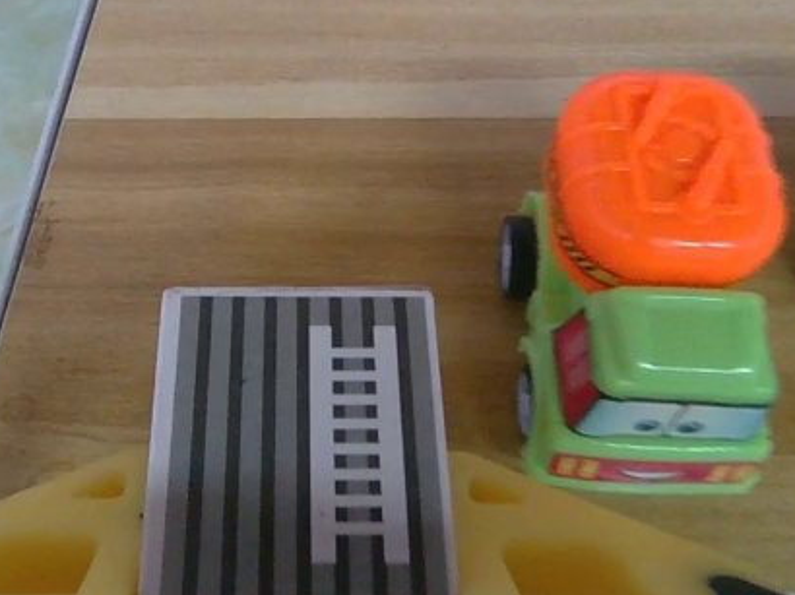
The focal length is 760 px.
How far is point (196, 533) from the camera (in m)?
0.064
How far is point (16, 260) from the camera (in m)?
0.135
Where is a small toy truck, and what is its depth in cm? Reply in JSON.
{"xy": [648, 384], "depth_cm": 8.6}
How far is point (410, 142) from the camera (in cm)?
14.0
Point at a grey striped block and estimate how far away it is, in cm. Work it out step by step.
Pixel: (299, 501)
Endpoints: (150, 459), (446, 459)
Apparent size = 446 - 150 = 296 px
Physical size ≈ 2.6 cm
Depth = focal length · physical size / apparent size = 760 · 2.6 / 296 = 6.7 cm
